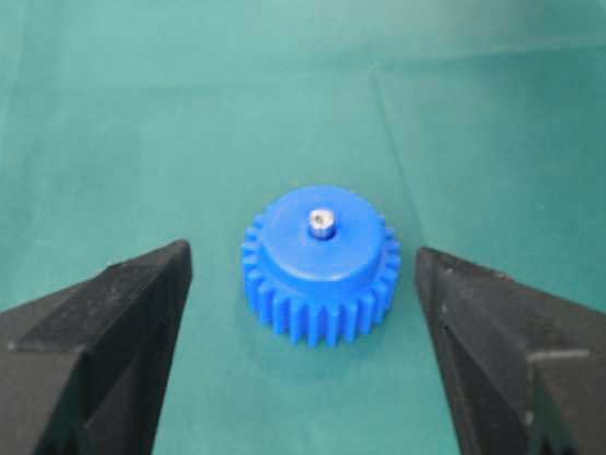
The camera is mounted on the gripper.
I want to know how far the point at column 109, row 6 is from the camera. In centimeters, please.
about 53.3 cm
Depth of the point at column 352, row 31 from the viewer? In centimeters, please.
about 52.1 cm
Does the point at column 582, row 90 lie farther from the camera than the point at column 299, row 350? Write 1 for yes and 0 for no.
1
